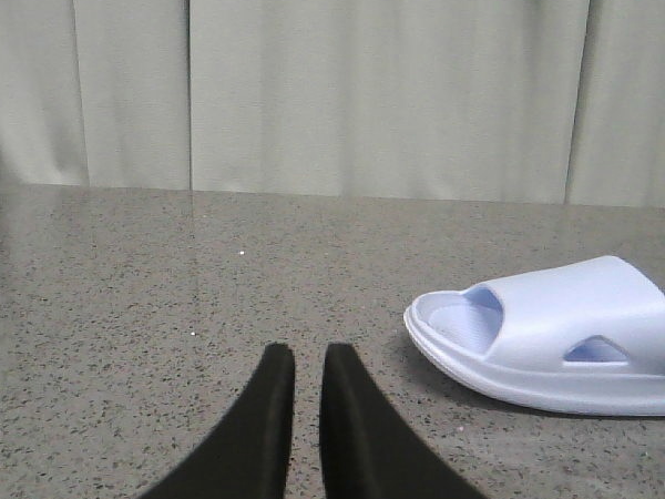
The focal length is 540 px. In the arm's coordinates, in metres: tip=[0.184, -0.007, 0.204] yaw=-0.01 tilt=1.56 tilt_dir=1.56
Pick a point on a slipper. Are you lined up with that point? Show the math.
Slipper: at (554, 338)
Spot straight below the gripper: below the picture
Offset right in the picture ≈ 0.125 m
Offset up in the picture ≈ 0.134 m
Picture right, in the arm's axes = (cos(yaw), sin(yaw)) = (cos(-0.01), sin(-0.01)) = (1.000, -0.010)
Picture up, in the arm's axes = (-sin(yaw), cos(yaw)) = (0.010, 1.000)
Move = offset right × picture right + offset up × picture up = 0.125 × (1.000, -0.010) + 0.134 × (0.010, 1.000) = (0.126, 0.133) m
New position = tip + move = (0.184, -0.007) + (0.126, 0.133) = (0.310, 0.126) m
Length of the move = √(0.126² + 0.133²) = 0.183 m
Lined up (within 0.02 m)? 0.183 ≥ 0.02, so no
